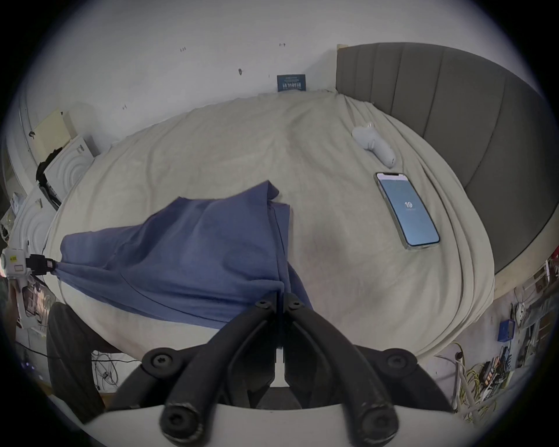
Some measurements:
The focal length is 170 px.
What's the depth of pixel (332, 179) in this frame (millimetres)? Approximately 244 mm.
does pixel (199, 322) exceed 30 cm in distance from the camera No.
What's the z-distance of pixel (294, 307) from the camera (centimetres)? Approximately 8 cm.
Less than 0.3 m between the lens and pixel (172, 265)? Yes.
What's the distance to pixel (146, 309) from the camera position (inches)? Approximately 5 in.
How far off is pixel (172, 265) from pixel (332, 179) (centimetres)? Approximately 25 cm.
